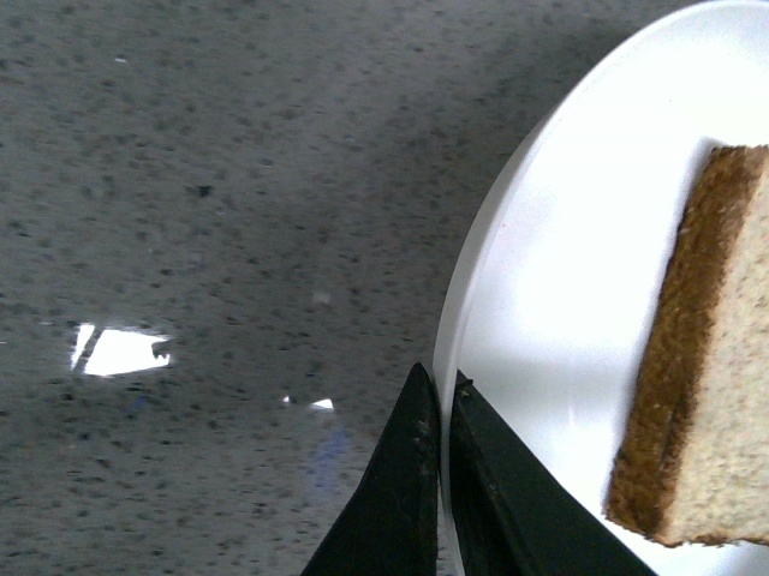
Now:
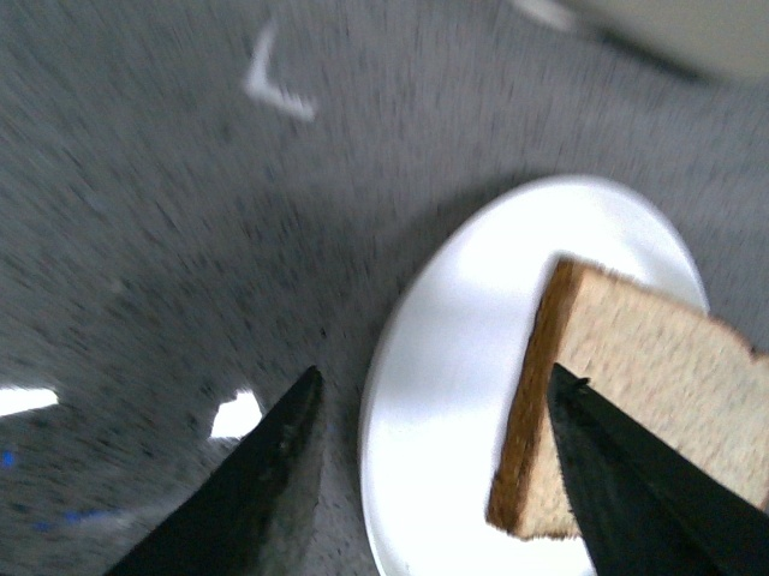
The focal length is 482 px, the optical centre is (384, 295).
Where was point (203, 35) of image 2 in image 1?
out of view
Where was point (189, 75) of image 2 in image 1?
out of view
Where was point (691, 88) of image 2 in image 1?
out of view
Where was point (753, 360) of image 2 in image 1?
out of view
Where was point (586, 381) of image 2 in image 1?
on the gripper
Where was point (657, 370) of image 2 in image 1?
out of view
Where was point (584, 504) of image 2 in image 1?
on the gripper
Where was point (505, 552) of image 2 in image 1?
out of view
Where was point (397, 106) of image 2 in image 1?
out of view
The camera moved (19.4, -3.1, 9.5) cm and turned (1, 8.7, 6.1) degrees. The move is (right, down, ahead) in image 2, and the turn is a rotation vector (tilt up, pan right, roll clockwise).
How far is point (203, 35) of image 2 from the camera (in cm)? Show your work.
In image 1: out of view, so can't triangulate
Depth by eye: about 13.5 cm
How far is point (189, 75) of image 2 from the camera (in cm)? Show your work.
In image 1: out of view, so can't triangulate
Depth by eye: about 13.3 cm
